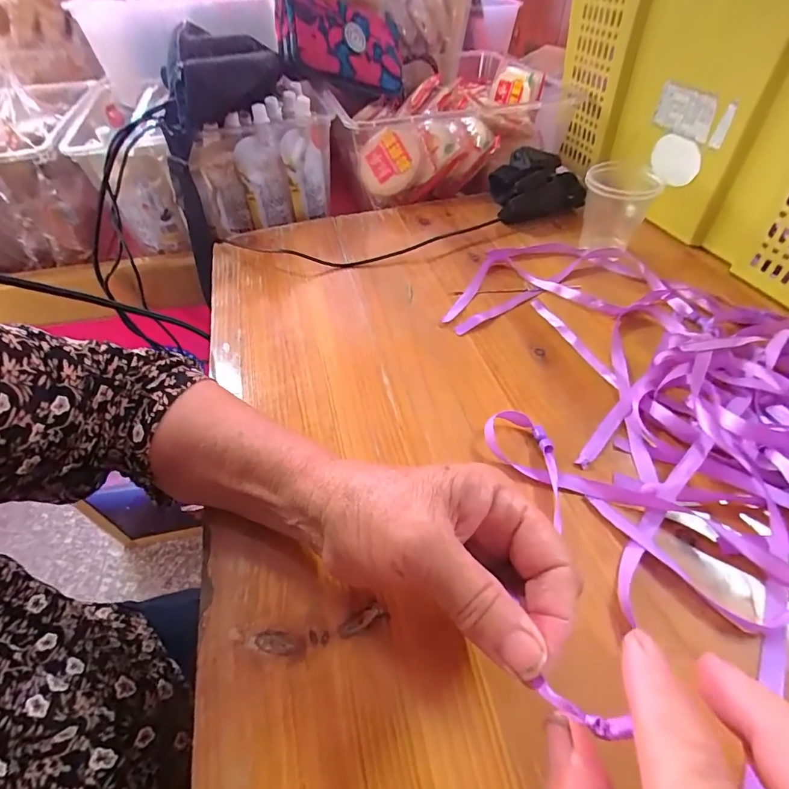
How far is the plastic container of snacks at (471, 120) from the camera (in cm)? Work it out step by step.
Edge pixels: (350, 172), (562, 83)
True span ≈ 29.0 cm
Apparent span = √((562 - 350)² + (172 - 83)²) = 230 px
Focal length ≈ 430 px
Depth = focal length · true span / apparent span = 430 · 29.0 / 230 = 54.2 cm
